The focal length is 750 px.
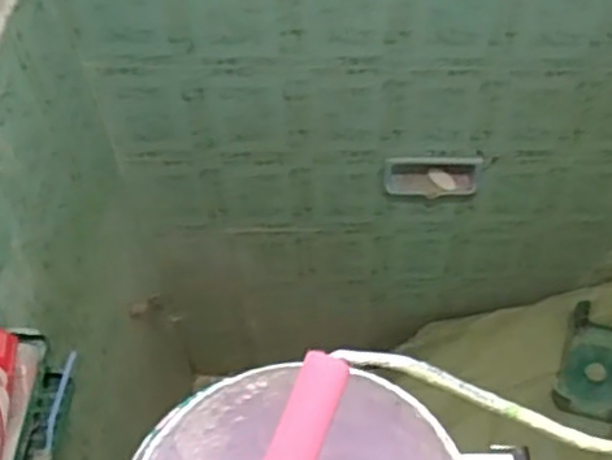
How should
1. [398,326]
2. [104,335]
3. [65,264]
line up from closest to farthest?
[65,264], [104,335], [398,326]

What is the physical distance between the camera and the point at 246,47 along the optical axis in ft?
5.107

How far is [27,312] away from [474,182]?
1.075 m

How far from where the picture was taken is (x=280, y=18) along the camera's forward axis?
1501 mm

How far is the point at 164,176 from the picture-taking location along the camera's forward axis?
188.0 centimetres

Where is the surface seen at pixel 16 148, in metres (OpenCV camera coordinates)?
(-0.449, -0.122, 1.259)

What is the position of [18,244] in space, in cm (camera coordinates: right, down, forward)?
(-46.0, 2.9, 128.1)

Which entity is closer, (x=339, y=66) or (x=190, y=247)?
(x=339, y=66)

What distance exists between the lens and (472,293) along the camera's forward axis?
7.543ft

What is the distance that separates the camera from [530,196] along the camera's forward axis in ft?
6.368

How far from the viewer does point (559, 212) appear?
6.495ft

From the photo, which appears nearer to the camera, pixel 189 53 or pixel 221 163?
pixel 189 53

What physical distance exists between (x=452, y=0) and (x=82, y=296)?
36.90 inches

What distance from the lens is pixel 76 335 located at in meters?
1.538

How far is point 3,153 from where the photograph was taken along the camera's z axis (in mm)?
1210

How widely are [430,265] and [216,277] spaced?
62.2 cm

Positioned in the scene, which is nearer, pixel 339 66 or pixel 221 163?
pixel 339 66

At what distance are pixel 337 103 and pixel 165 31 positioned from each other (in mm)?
376

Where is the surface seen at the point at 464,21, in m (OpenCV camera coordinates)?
(0.313, -0.405, 1.483)

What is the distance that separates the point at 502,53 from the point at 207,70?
608mm

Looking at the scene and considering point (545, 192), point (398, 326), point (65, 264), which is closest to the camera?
point (65, 264)

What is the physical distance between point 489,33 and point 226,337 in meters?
1.194

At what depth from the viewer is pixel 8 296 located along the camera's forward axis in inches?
48.75
